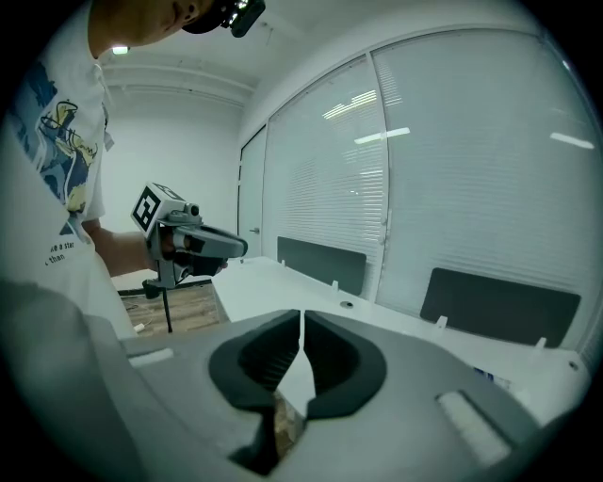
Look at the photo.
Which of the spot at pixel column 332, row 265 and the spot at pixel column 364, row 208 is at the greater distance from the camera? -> The spot at pixel column 332, row 265
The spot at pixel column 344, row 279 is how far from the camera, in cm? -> 76.2 centimeters
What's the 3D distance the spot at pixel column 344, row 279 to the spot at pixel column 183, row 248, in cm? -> 75.0 centimeters
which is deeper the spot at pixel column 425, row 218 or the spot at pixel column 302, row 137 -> The spot at pixel column 302, row 137
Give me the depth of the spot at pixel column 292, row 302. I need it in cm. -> 66.2 centimeters
